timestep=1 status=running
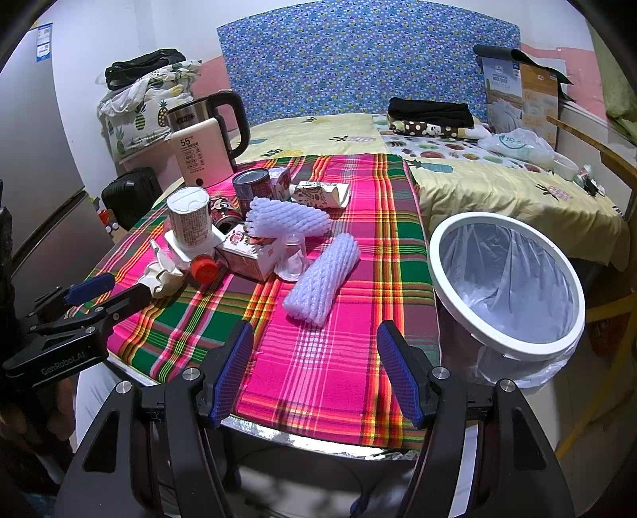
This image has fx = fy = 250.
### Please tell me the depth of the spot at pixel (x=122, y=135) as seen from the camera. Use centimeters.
83.1

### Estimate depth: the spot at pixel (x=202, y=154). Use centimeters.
48.2

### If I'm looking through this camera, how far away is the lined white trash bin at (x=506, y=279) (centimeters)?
32.1

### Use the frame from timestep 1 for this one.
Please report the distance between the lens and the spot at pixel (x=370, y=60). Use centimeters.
101.6

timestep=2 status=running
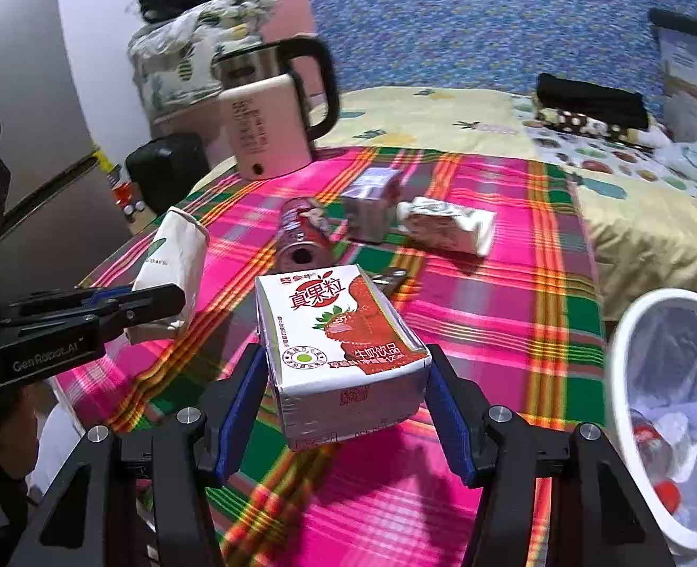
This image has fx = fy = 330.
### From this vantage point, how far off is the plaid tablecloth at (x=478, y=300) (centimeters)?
24.0

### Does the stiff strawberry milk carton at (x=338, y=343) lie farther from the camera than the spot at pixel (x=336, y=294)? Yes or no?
no

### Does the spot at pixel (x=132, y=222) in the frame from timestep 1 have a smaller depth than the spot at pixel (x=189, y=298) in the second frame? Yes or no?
no

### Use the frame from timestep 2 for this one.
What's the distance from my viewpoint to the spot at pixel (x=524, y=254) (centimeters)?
27.0

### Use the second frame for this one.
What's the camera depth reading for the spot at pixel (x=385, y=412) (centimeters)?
10.6

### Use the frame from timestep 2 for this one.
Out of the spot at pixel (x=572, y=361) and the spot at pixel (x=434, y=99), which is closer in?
spot at pixel (x=572, y=361)

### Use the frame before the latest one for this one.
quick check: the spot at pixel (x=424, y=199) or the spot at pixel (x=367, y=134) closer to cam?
spot at pixel (x=424, y=199)

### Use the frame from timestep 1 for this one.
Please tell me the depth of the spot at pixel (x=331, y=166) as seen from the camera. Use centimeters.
49.2

